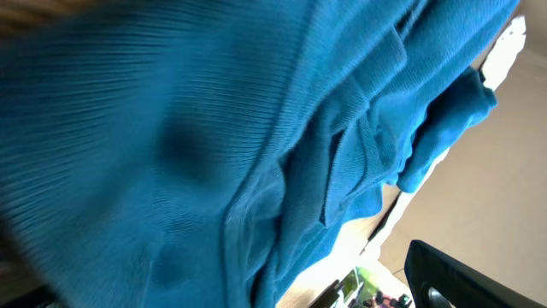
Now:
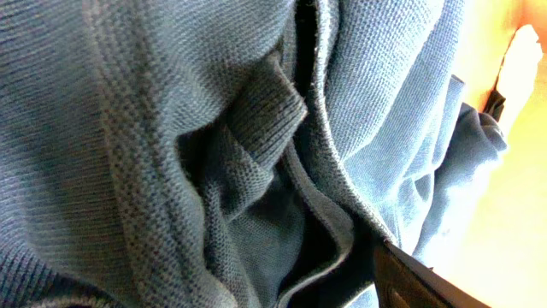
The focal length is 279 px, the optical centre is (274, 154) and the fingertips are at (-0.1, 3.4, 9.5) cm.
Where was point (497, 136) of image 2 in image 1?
[491, 95]
